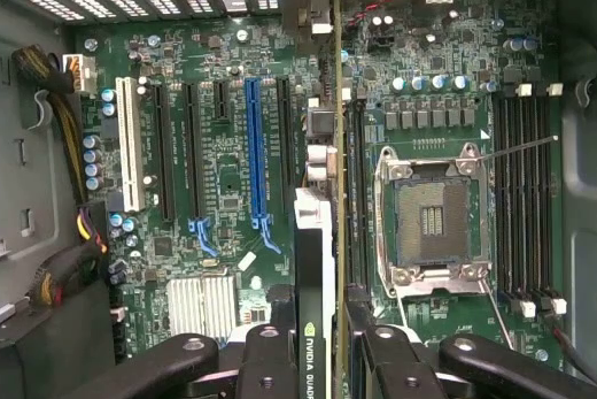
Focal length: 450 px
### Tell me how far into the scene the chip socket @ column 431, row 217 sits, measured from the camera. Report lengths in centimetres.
The chip socket @ column 431, row 217 sits about 30.6cm away.

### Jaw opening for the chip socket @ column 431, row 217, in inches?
Around 3.0in, I'd say.

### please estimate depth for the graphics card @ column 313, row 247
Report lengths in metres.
It's 0.130m away.

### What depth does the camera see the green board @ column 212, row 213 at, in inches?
That's 12.0in.

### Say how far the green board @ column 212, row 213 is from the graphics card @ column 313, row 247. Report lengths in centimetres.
~18.4cm

